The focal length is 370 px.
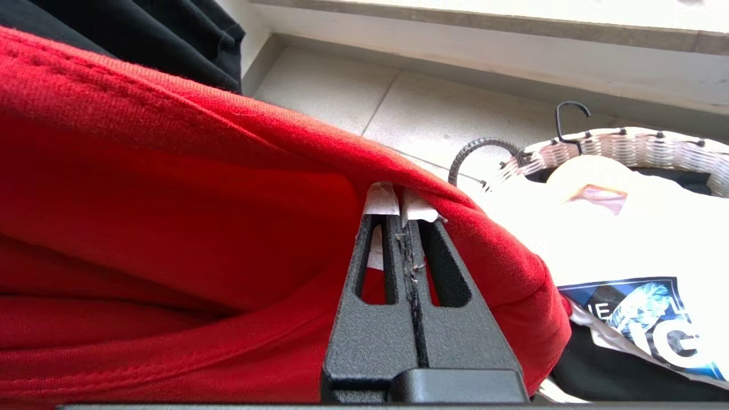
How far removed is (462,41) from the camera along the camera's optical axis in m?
0.86

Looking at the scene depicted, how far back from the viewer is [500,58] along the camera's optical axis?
843 millimetres

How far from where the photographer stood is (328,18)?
109.1 cm

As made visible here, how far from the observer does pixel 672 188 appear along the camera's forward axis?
1.395 ft

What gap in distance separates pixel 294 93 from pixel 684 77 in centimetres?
112.0

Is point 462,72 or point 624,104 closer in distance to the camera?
point 624,104

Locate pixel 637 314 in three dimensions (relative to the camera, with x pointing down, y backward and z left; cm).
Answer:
(11.7, -39.4, -29.2)

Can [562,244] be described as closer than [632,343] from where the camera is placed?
No

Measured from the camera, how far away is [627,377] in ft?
1.34

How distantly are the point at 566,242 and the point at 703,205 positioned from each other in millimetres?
141

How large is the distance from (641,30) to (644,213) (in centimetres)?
33.9

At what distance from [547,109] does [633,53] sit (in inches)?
10.27

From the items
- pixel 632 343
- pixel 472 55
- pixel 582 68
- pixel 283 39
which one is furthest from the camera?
pixel 283 39

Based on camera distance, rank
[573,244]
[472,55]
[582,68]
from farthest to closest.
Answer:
[472,55] → [582,68] → [573,244]

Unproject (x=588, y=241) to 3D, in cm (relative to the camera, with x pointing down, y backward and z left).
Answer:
(4.5, -45.6, -27.4)

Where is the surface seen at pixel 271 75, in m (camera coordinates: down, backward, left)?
(-0.520, -1.480, 0.383)

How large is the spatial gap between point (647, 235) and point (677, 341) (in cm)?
11.5

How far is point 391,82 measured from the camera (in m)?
1.17

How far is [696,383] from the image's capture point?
1.230 ft

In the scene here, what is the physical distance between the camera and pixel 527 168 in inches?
21.73

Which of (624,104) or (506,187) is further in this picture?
(624,104)

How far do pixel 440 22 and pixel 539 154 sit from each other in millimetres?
449

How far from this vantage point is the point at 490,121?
3.136ft
